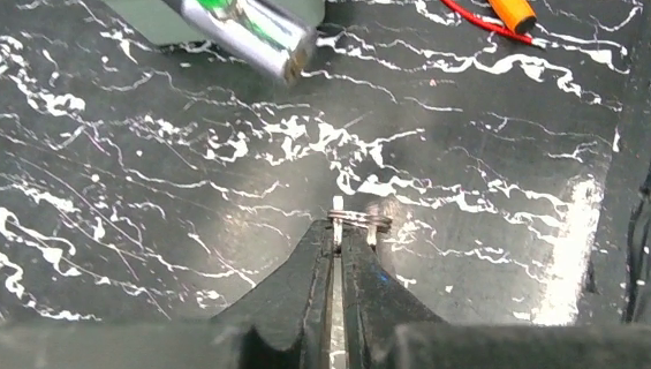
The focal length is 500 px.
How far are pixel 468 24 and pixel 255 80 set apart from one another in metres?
0.214

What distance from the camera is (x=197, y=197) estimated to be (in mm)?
463

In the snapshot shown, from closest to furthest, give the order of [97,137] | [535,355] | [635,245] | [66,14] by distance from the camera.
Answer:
[535,355], [635,245], [97,137], [66,14]

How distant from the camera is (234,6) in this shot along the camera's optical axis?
0.476 feet

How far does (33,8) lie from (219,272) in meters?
0.402

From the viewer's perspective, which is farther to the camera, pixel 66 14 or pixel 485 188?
pixel 66 14

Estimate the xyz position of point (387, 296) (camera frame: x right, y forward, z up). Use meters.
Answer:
(0.011, 0.089, -0.020)

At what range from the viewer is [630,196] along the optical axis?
1.299 feet

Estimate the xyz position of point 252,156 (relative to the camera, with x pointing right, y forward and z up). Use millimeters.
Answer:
(-67, 467, 26)

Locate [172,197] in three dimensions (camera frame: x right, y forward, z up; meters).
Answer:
(-0.141, 0.468, -0.012)

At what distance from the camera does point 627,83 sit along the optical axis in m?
0.424

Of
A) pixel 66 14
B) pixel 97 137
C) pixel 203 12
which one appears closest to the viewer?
pixel 203 12

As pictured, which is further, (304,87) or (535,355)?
(304,87)

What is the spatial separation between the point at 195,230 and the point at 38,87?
25.6 centimetres

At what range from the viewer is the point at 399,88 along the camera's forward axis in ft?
1.515

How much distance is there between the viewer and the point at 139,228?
46.4 centimetres

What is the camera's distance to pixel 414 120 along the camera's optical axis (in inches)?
17.66

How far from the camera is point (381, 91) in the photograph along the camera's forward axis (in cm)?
46.4

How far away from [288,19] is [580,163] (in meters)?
0.342

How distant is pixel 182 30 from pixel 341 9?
159mm

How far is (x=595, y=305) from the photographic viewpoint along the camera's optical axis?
37.4 centimetres

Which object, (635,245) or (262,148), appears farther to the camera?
(262,148)

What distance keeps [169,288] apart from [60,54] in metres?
0.301
